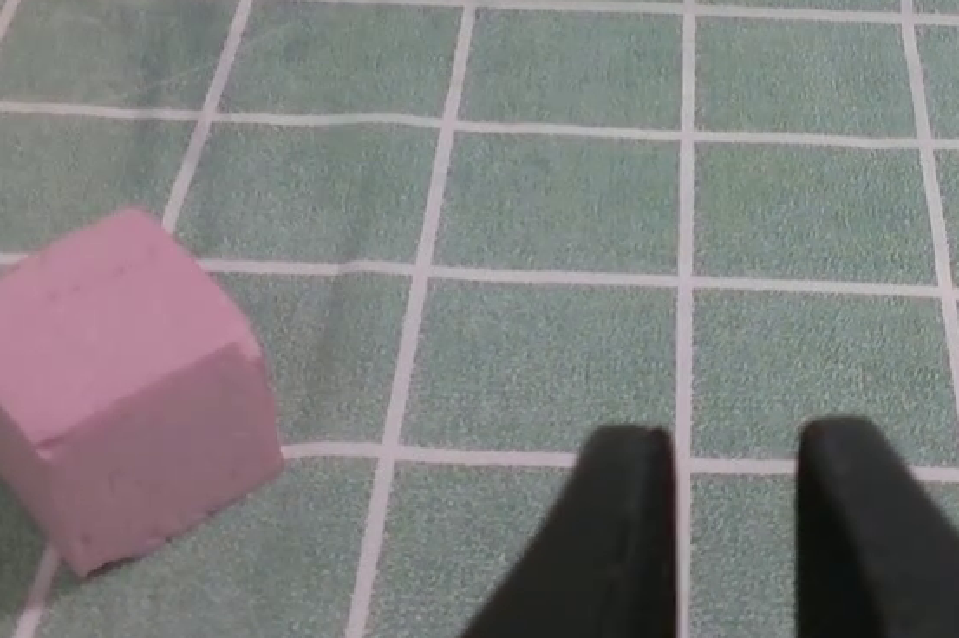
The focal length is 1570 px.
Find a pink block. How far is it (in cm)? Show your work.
Pixel: (110, 387)
Edge pixels: (47, 246), (188, 528)
Apparent span = √((188 - 47)² + (528 - 246)²) = 315 px
Real span ≈ 4.8 cm
Distance = focal length × real span / apparent span = 1570 × 4.8 / 315 = 23.9 cm
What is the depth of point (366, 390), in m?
0.27
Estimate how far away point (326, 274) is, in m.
0.29
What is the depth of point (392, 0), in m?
0.34
